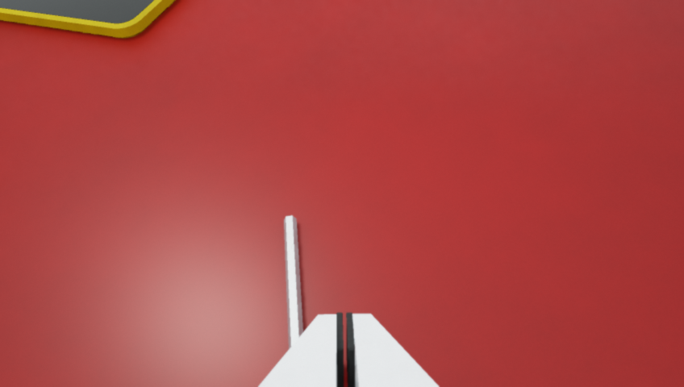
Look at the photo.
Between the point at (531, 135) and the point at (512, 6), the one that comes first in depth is the point at (531, 135).
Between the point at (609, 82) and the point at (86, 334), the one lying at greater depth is the point at (609, 82).
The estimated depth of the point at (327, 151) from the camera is 18.0 cm.
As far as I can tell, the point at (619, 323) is 12.9 cm from the camera.
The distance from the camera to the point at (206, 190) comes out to 17.4 cm.
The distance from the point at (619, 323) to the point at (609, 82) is 10.5 cm.
